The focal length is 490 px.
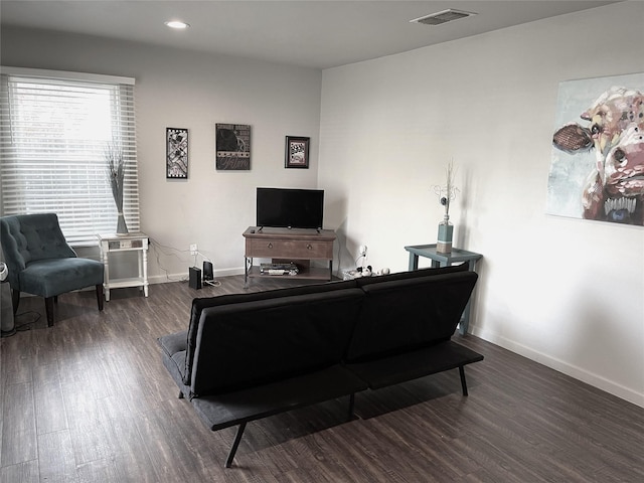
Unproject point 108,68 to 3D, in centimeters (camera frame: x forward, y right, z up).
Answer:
(487, -214, 173)

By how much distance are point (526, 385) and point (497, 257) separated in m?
1.09

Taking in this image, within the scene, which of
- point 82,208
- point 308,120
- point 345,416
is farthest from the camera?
point 308,120

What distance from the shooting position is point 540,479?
2357 millimetres

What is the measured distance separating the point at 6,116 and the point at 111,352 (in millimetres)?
2515

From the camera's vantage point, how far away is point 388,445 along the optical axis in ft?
8.52

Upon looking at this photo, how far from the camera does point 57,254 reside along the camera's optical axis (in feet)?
14.9

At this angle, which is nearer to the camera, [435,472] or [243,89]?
[435,472]

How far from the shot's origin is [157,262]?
18.0 feet

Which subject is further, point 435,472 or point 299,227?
point 299,227

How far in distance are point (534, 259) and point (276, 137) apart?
136 inches

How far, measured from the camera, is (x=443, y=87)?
440cm

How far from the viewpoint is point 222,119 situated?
18.3 feet

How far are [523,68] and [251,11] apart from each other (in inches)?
81.7

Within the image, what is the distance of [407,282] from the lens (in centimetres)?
275

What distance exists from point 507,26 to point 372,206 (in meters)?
2.26

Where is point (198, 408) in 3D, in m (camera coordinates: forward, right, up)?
(2.30, -0.58, -0.79)

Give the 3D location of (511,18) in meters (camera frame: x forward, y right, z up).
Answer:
(3.52, 1.37, 1.61)

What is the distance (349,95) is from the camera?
5.66 metres

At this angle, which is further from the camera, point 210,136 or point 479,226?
point 210,136

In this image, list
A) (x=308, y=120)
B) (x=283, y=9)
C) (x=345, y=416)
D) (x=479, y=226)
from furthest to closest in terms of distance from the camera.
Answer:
(x=308, y=120)
(x=479, y=226)
(x=283, y=9)
(x=345, y=416)

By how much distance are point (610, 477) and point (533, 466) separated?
1.17 ft

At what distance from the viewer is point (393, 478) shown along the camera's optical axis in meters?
2.33
